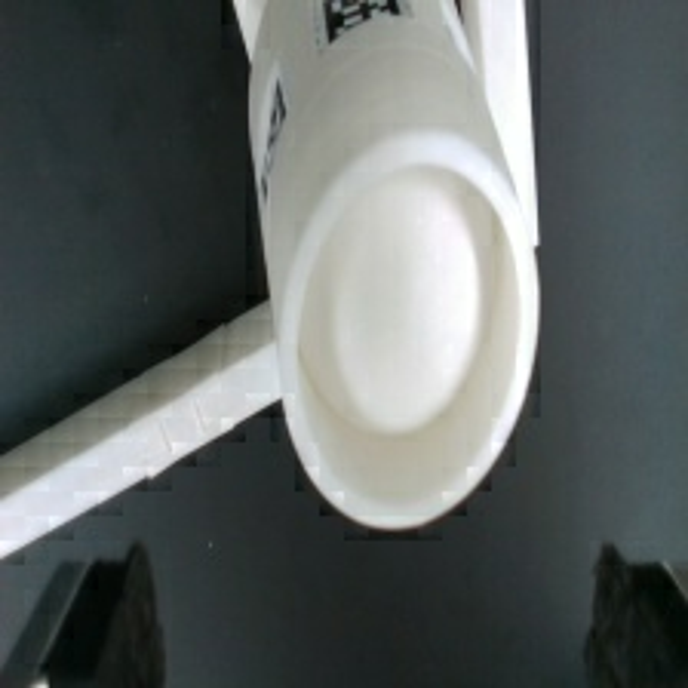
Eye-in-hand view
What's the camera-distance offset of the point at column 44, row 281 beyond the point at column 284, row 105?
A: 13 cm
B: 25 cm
A: 13 cm
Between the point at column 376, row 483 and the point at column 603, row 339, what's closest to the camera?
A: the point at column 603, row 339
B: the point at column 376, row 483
B: the point at column 376, row 483
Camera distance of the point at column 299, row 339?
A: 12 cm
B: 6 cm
A: 12 cm
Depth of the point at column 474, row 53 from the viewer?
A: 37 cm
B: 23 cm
B: 23 cm
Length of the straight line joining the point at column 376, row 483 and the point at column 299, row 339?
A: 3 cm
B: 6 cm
A: 3 cm
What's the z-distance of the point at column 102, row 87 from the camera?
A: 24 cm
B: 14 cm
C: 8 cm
A: 24 cm
